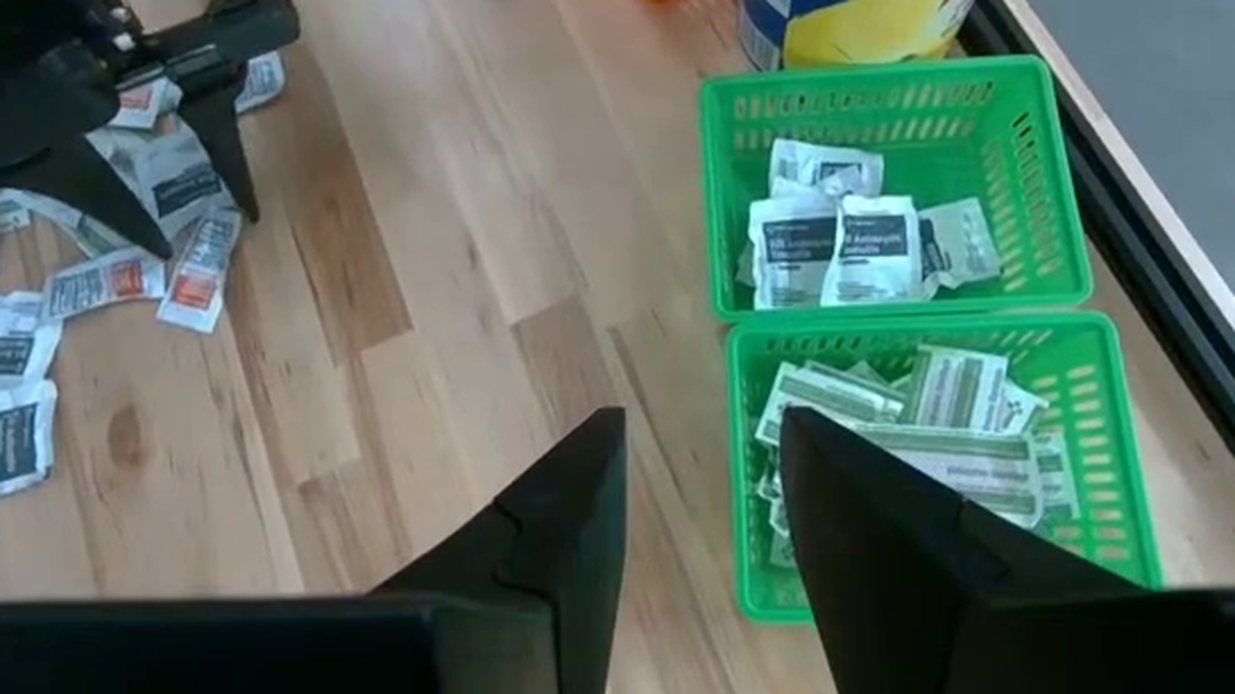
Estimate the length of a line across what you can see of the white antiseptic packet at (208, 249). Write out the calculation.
Actual span ≈ 6.4 cm
Edges: (184, 325), (222, 209)
Span in the image = √((222 - 184)² + (325 - 209)²) = 122 px
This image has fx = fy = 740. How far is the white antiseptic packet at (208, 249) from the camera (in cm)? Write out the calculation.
Distance from the camera = focal length · actual span / span in the image = 740 · 6.4 / 122 = 38.8 cm
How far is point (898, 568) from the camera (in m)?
0.067
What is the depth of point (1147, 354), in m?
0.335
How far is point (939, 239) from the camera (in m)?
0.349
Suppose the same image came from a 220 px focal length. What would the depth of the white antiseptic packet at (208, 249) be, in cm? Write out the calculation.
Distance from the camera = focal length · actual span / span in the image = 220 · 6.4 / 122 = 11.5 cm
